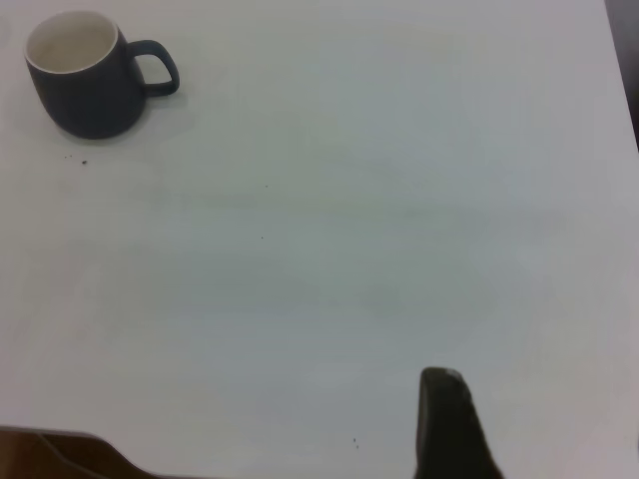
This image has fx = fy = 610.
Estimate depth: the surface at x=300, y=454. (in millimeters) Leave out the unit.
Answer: 438
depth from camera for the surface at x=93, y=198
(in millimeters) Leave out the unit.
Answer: 541
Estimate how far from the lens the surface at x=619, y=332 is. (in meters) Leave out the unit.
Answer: 0.477
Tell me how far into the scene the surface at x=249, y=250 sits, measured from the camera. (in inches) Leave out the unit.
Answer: 20.3
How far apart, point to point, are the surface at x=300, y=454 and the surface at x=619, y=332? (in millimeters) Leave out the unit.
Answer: 264
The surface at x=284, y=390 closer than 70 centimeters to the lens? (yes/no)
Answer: Yes.
